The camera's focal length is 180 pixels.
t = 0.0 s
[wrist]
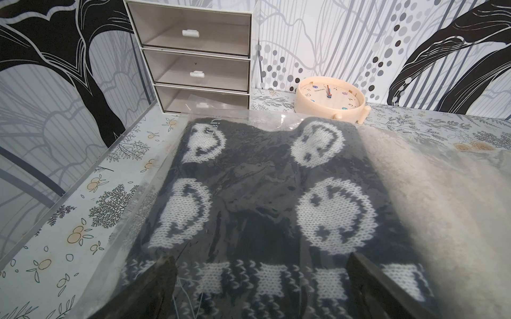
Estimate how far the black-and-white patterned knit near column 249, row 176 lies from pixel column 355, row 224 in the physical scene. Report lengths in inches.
The distance is about 3.8 in.
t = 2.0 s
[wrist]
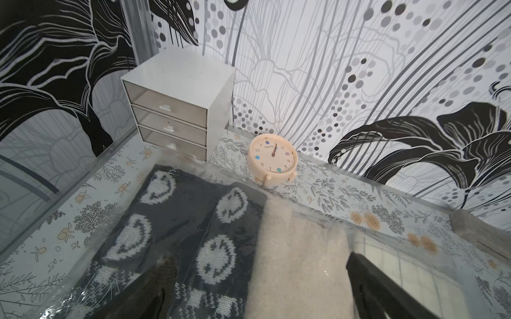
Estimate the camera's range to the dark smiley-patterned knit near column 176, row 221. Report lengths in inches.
13.1 in or so.
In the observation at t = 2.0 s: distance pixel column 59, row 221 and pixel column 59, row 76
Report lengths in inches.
Best guess: 8.8 in.
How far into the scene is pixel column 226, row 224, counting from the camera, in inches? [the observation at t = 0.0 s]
That's 5.7 in.
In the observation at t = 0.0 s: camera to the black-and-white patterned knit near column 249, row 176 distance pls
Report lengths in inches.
About 7.0 in from the camera.
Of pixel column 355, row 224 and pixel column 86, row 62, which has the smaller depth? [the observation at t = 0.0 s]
Pixel column 355, row 224, it seems.
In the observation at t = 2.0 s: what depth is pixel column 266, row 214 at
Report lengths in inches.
Approximately 15.0 in.
